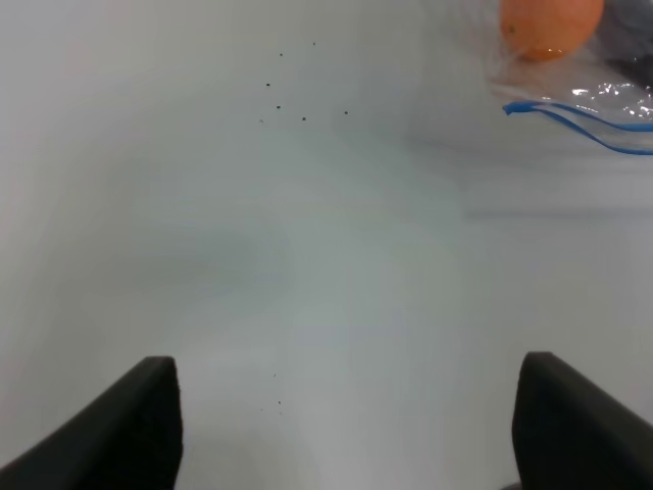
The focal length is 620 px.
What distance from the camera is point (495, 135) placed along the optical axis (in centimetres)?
47.8

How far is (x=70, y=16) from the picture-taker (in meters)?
0.492

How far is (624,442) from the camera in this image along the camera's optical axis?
8.7 cm

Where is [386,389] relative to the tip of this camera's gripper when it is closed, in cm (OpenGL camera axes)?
(3.2, -6.2, -28.3)

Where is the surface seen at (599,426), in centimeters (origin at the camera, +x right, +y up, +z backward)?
(3.9, -2.6, -9.2)

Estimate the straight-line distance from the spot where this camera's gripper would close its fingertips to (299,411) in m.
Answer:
0.286

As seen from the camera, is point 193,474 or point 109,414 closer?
point 109,414

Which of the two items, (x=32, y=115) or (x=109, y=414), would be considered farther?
(x=32, y=115)

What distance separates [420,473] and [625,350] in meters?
0.165

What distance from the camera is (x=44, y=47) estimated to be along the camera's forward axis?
18.91 inches

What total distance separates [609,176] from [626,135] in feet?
0.129

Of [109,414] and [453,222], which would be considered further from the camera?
[453,222]

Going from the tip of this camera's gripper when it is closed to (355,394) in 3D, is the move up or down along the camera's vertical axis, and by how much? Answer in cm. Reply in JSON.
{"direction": "down", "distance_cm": 6.5}

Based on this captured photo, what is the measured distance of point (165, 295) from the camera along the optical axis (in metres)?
0.424

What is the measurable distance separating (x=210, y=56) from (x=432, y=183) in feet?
0.652

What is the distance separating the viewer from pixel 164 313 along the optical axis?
0.420 metres

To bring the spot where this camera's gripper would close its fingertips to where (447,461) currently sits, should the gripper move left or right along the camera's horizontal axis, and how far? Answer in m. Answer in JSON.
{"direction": "right", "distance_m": 0.068}

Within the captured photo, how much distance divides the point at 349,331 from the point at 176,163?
0.579ft

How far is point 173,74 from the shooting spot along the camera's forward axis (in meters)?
0.479

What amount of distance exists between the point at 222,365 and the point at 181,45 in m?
0.254

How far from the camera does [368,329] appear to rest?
422 mm

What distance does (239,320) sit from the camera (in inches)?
16.58

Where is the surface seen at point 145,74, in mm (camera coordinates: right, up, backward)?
(-143, 134, -477)

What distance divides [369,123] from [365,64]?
0.170 ft

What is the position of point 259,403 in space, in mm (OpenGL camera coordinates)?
(-47, -100, -400)
